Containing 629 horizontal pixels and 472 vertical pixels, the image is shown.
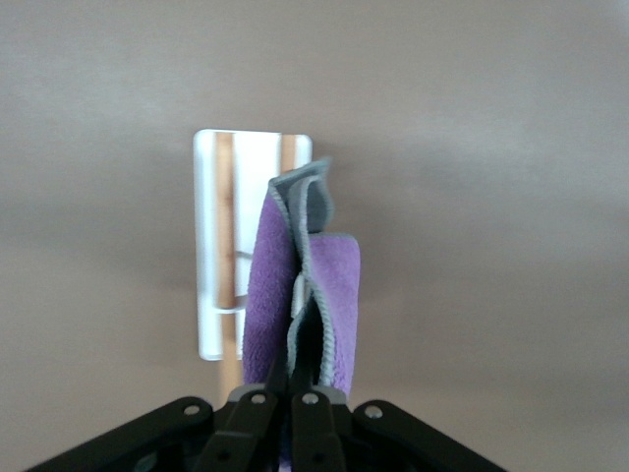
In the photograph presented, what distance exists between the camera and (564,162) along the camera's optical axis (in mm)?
420

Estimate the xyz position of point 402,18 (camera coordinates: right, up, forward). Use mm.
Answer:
(80, 210, 357)

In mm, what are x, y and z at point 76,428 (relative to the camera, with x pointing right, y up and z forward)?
(-270, -210, 422)

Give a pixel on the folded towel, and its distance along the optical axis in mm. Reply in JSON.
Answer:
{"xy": [339, 285], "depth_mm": 213}

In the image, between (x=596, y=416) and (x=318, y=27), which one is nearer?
(x=318, y=27)

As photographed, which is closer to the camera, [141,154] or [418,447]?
[418,447]

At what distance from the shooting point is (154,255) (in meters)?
0.383

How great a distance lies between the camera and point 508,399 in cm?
50.1

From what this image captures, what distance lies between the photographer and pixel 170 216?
1.228 ft

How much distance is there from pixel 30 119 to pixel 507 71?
45.4cm

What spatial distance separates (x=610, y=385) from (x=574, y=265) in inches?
7.99

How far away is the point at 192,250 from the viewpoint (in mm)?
386

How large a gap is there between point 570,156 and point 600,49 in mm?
109

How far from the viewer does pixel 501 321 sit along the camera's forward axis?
466mm

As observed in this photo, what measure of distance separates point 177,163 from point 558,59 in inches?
15.71

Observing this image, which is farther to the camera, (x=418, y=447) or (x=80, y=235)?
(x=80, y=235)

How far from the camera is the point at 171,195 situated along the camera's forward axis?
36.9cm

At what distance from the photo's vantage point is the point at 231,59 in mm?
345
